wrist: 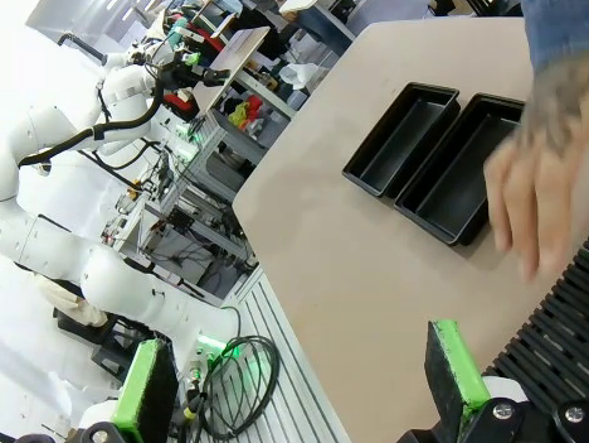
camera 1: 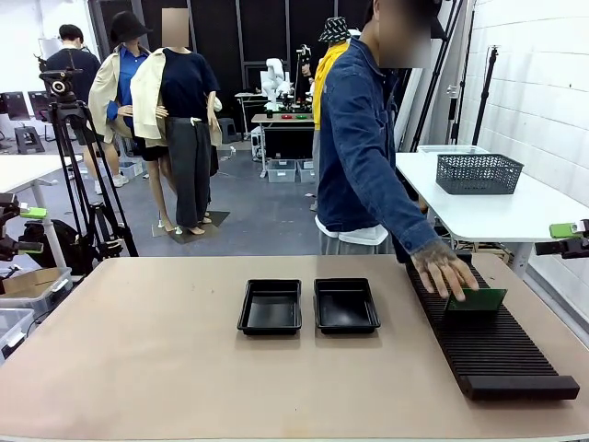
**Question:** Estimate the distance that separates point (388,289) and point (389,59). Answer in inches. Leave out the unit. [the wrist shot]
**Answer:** 21.9

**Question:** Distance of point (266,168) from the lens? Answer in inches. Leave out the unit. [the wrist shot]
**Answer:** 43.4

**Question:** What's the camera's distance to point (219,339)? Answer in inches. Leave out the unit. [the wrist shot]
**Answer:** 41.7

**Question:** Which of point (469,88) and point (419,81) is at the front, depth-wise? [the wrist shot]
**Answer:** point (469,88)

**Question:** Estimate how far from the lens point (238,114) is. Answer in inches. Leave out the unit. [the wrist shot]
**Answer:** 171.6

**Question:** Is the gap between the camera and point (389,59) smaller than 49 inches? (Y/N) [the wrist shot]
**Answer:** Y.

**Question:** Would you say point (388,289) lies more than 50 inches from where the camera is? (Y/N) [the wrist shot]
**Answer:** N.

